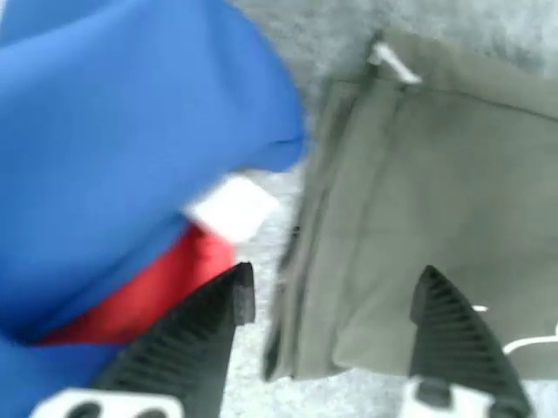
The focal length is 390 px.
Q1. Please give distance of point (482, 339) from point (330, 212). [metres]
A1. 0.089 m.

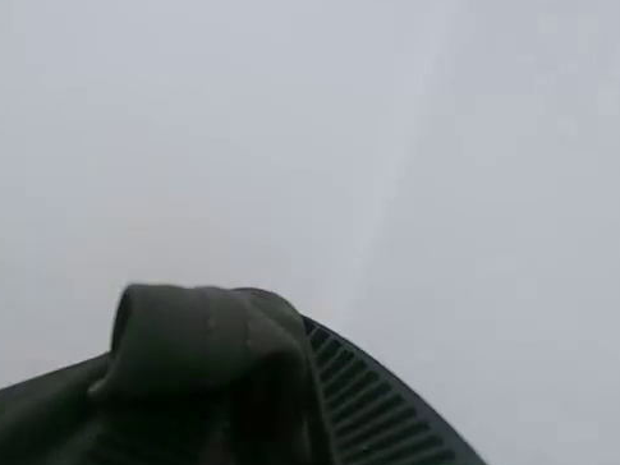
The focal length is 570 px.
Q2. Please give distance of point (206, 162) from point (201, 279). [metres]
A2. 0.124 m.

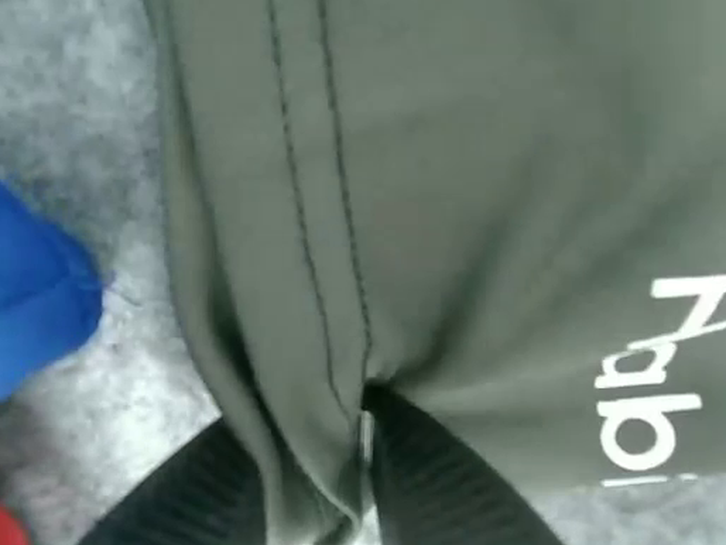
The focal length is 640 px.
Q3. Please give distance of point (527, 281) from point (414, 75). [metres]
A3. 0.039 m.

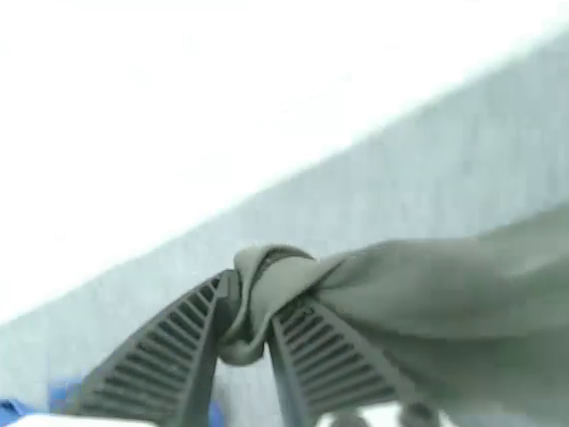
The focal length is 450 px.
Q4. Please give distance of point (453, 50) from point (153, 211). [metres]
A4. 0.463 m.

